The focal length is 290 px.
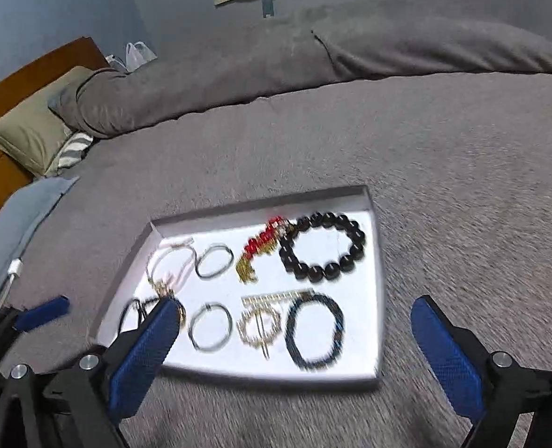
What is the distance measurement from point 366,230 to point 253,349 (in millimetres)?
155

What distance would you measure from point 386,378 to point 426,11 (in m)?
1.172

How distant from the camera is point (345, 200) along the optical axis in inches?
11.52

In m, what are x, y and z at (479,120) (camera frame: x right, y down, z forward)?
(0.315, -0.162, 0.348)

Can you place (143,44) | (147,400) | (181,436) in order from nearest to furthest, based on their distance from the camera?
(181,436) < (147,400) < (143,44)

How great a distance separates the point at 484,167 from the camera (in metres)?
0.280

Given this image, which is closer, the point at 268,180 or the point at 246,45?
the point at 268,180

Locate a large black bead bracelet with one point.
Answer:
(323, 246)

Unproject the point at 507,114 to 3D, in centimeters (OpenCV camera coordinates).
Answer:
(38.1, -18.4, 33.8)

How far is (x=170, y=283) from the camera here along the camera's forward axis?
32.1 cm

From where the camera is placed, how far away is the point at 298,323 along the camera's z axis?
0.762ft

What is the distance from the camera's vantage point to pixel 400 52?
0.523m

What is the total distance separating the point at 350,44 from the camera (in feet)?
1.835

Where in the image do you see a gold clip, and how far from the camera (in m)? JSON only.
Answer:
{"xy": [261, 322], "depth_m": 0.246}

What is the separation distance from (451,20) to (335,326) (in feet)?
2.490

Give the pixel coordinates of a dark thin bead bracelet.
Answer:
[315, 332]

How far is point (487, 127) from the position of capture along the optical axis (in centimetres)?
33.1

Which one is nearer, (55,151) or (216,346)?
(216,346)

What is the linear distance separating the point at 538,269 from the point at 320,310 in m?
0.204

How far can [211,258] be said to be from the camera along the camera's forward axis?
330mm
